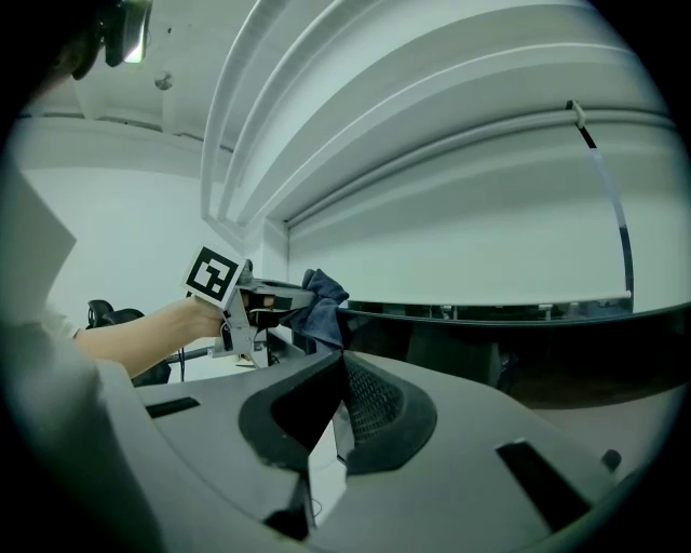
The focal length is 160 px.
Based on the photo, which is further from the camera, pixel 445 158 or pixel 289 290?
pixel 445 158

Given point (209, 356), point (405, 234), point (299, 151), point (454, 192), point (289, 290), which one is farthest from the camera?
point (209, 356)

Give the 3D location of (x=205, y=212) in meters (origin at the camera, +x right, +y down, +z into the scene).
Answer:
(-1.482, -0.657, 1.371)

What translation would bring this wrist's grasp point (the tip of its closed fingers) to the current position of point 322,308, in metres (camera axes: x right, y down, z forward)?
(-0.028, 0.002, 0.147)

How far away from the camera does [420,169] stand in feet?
1.83

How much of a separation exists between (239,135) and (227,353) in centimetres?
292.9

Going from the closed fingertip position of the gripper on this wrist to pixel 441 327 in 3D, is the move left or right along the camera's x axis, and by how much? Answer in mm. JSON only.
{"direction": "right", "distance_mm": 98}

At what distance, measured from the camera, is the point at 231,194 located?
115.0cm

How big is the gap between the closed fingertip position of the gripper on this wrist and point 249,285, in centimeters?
15.4

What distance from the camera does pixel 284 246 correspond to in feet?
4.30

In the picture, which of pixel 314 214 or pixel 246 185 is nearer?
pixel 314 214

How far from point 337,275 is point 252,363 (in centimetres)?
79.1

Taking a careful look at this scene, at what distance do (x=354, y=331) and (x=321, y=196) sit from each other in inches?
36.67

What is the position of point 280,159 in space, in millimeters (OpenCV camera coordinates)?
(-393, -702, 843)

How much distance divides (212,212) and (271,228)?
1.11 m

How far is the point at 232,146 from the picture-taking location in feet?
5.68

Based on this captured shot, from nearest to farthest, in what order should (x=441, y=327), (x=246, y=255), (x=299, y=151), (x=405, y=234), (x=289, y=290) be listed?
1. (x=441, y=327)
2. (x=289, y=290)
3. (x=405, y=234)
4. (x=299, y=151)
5. (x=246, y=255)

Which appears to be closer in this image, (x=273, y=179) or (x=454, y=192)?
(x=454, y=192)

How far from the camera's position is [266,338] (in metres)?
0.61

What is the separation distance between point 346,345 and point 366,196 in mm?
728

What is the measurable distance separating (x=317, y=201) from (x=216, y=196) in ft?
5.41

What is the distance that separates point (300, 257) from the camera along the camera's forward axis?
3.861ft

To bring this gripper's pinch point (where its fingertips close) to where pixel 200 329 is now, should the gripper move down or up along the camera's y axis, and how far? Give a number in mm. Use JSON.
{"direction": "down", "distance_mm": 25}

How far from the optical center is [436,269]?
0.52m

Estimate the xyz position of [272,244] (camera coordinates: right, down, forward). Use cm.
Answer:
(-58.1, -23.5, 125.0)

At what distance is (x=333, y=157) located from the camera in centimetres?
62.4

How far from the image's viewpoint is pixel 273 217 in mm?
1220
